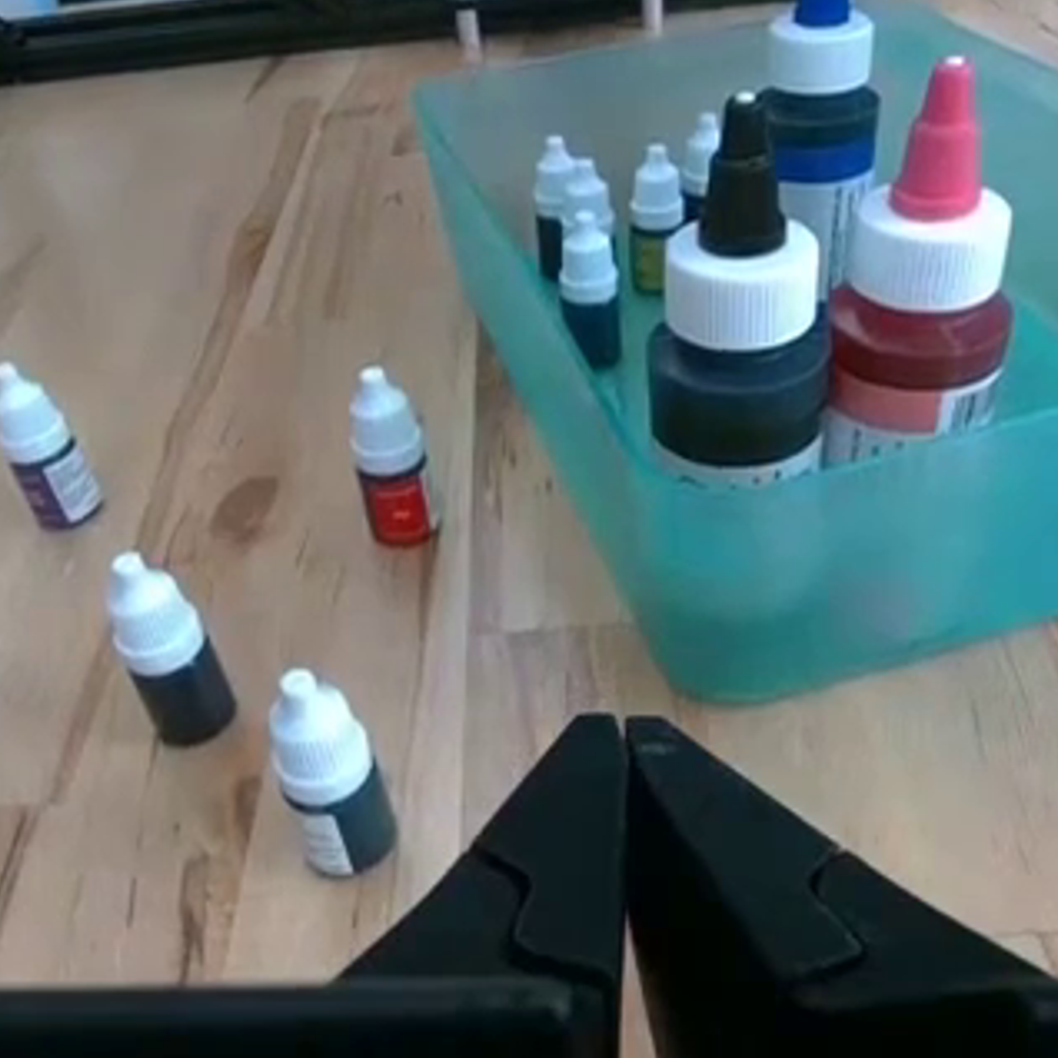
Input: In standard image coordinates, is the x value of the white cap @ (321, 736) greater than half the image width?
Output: no
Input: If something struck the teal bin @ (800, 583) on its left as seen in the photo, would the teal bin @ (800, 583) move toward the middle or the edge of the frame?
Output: the edge
